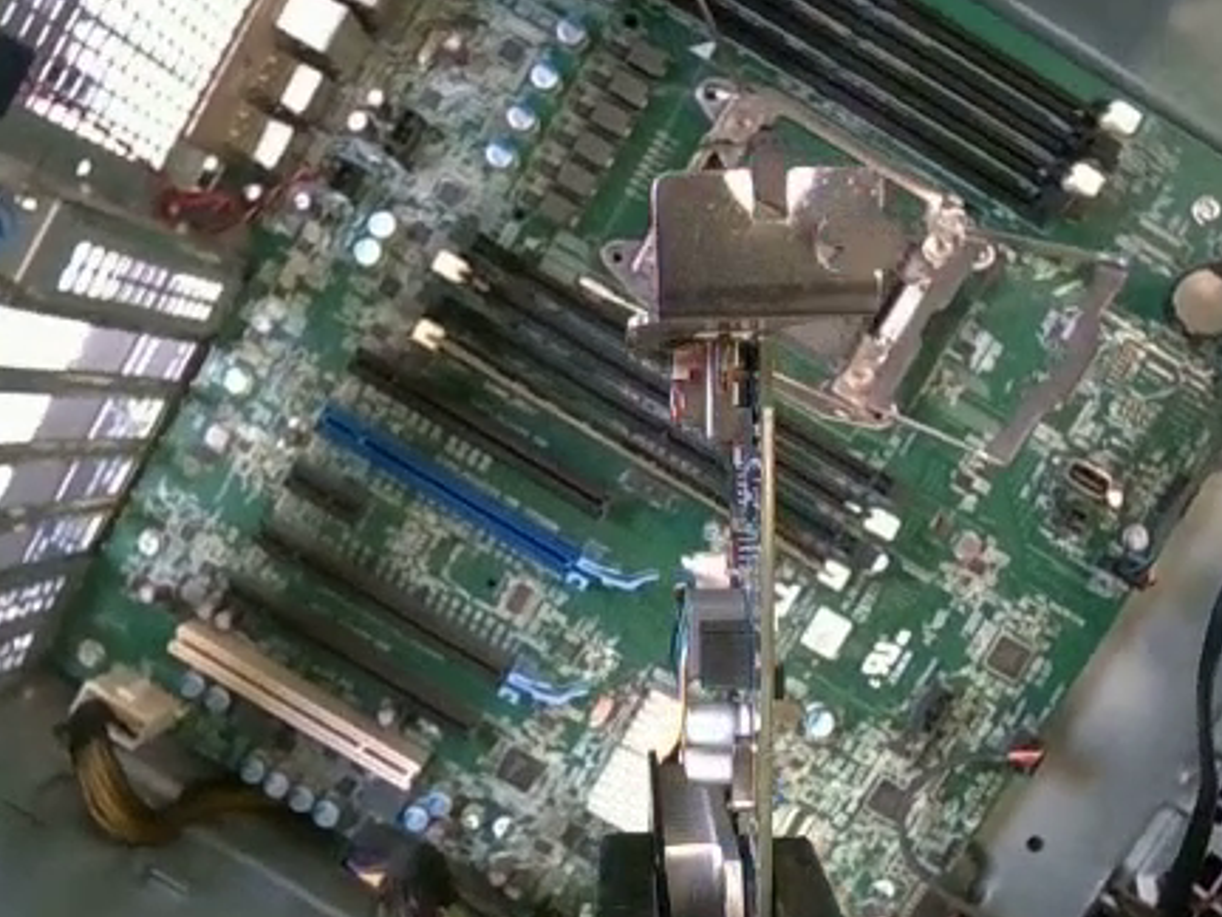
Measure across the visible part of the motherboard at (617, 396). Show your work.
Actual size ≈ 28.8 cm
Edges: (274, 197), (1084, 667)
Size in the image = sqrt((1084 - 274)^2 + (667 - 197)^2) = 936 px
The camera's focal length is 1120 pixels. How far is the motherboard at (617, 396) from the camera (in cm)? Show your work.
Distance from the camera = focal length * actual size / size in the image = 1120 * 28.8 / 936 = 34.5 cm
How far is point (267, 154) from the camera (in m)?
0.322
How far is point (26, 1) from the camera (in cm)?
21.0
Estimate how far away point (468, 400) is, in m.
0.343
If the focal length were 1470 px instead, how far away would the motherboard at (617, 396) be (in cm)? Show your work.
Distance from the camera = focal length * actual size / size in the image = 1470 * 28.8 / 936 = 45.2 cm
